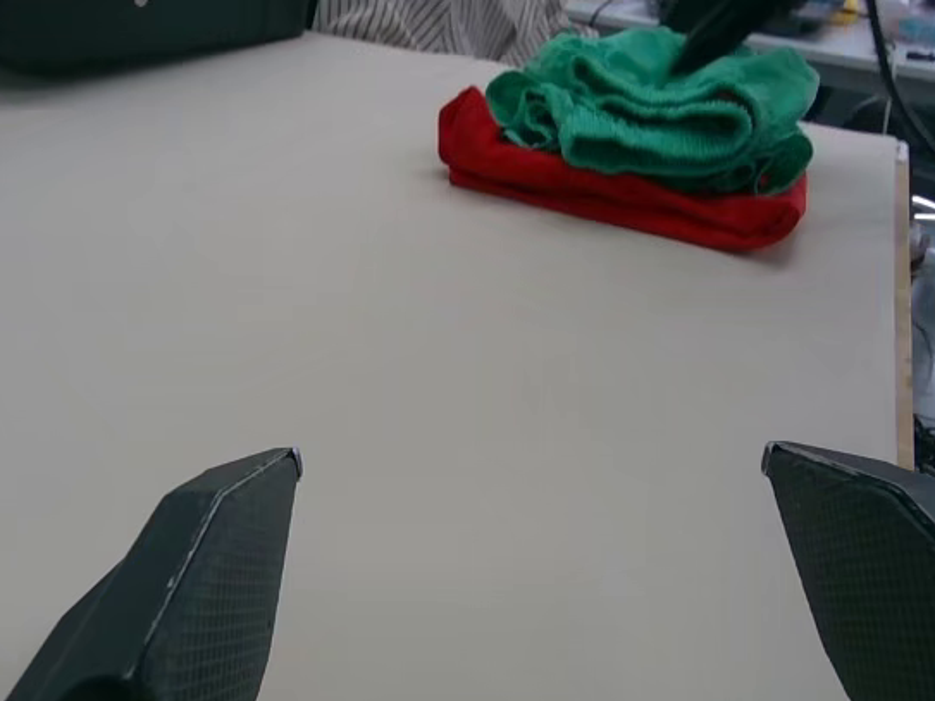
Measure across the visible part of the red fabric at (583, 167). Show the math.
Actual size ≈ 22.2 cm
Opposite edges: (439, 129), (797, 225)
Apparent size = √((797 - 439)² + (225 - 129)²) = 371 px
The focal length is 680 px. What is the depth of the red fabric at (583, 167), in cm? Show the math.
Distance from the camera = focal length · actual size / apparent size = 680 · 22.2 / 371 = 40.7 cm
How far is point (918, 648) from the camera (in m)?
0.07
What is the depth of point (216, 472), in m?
0.08
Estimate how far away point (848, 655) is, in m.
0.08
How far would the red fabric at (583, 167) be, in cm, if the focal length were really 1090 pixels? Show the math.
Distance from the camera = focal length · actual size / apparent size = 1090 · 22.2 / 371 = 65.2 cm
